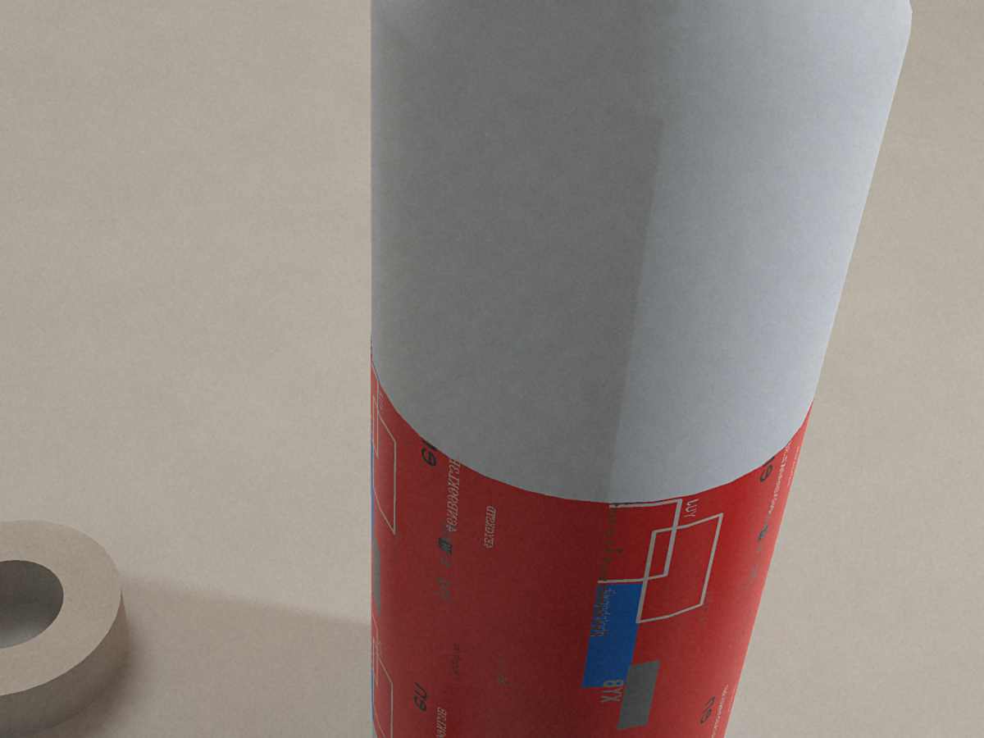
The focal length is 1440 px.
[request] What distance is there between point (635, 626) and point (215, 8) (cm)? Reply in plain English.
[reply] It comes to 52.0 cm.
[request] How much distance separates the camera from point (503, 692) (cm)? Reply in plain English.
[reply] 29.2 cm, roughly.
[request] Tell me how far it is between point (780, 714) and point (503, 692). Use cm. Reply in plain English.
[reply] ~14.5 cm
[request] what is distance between point (602, 570) and point (703, 671)
Use cm. Reply in plain English.
[reply] About 4.9 cm, straight-line.
[request] Which has the lower depth value, point (29, 723) or point (703, 671)? Reply in plain English.
[reply] point (703, 671)
[request] Along the optical axis, what's the offset from point (635, 626) to point (215, 8) (cm)? Reply in plain English.
[reply] by 43.8 cm
[request] What's the range from the camera to point (780, 714) (cm)? Reply in plain English.
[reply] 41.0 cm or so.
[request] What's the distance from my viewpoint to point (602, 570) (cm)? Reply in plain English.
[reply] Close to 26.5 cm.
